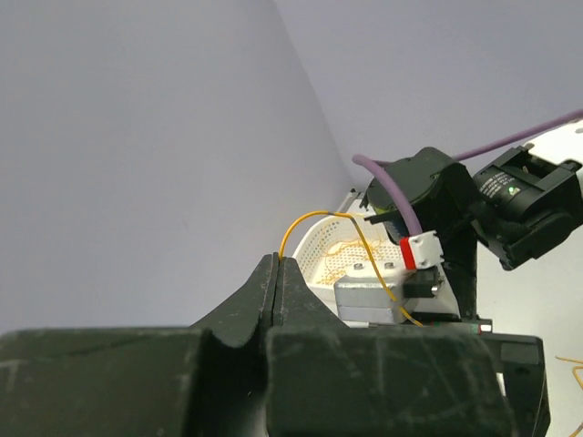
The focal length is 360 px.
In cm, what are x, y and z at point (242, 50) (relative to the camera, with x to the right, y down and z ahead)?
(-11.7, -39.3, 80.4)

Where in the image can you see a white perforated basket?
(328, 255)

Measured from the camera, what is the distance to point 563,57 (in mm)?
653

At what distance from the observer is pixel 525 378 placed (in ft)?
0.68

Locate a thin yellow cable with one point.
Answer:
[315, 213]

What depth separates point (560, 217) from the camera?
0.27 metres

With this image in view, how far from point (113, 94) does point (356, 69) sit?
0.57 metres

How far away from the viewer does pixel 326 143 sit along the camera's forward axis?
3.480 feet

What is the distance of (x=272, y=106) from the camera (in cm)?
88.7

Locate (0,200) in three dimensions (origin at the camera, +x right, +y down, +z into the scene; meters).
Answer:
(-0.419, -0.033, 0.503)

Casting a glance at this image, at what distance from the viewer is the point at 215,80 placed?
75.7 centimetres

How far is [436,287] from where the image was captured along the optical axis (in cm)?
20.7

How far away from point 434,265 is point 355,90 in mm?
811

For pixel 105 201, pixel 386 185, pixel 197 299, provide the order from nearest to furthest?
pixel 386 185
pixel 105 201
pixel 197 299

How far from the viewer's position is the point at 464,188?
0.27 meters

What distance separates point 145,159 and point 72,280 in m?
0.24

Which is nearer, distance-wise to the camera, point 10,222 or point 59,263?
point 10,222

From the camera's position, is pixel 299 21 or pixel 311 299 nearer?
pixel 311 299

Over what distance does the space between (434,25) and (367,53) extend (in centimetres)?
16.5
